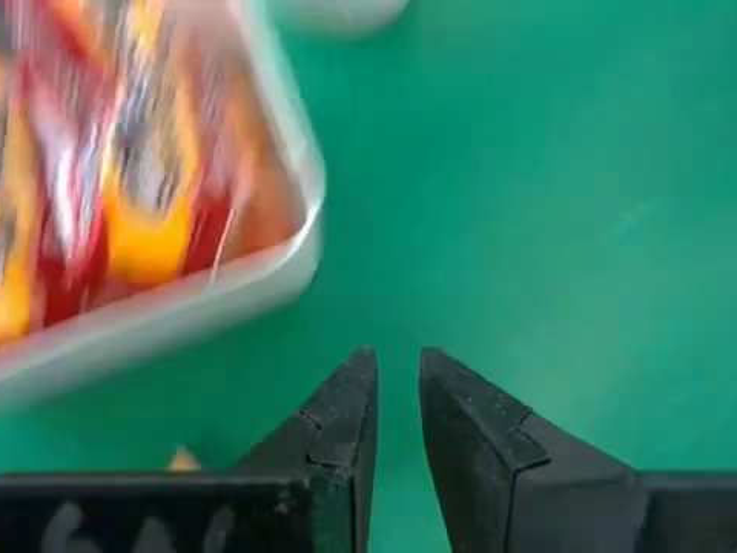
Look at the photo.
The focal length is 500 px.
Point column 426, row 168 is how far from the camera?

Approx. 26.2 cm

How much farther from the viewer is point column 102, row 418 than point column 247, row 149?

Approx. 5.6 cm

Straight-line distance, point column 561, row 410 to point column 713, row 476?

Approx. 21.2 cm

